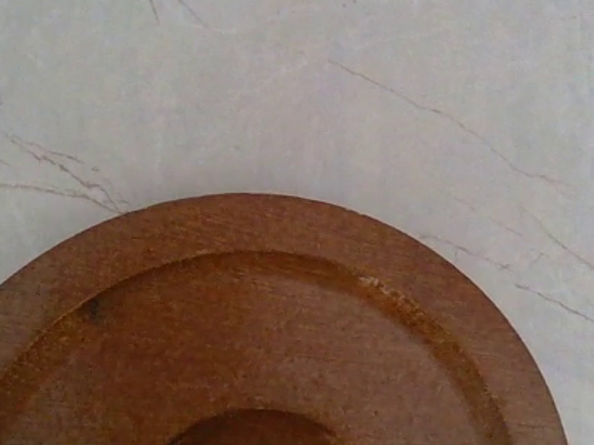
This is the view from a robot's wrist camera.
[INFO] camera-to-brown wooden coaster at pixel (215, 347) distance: 9 cm
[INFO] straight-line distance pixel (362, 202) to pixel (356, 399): 4 cm
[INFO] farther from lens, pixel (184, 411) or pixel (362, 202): Pixel (362, 202)
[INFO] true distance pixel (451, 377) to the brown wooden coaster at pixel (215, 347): 4 cm
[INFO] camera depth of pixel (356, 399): 9 cm
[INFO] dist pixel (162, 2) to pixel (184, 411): 7 cm
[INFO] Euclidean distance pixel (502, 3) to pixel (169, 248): 8 cm
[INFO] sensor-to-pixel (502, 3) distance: 12 cm
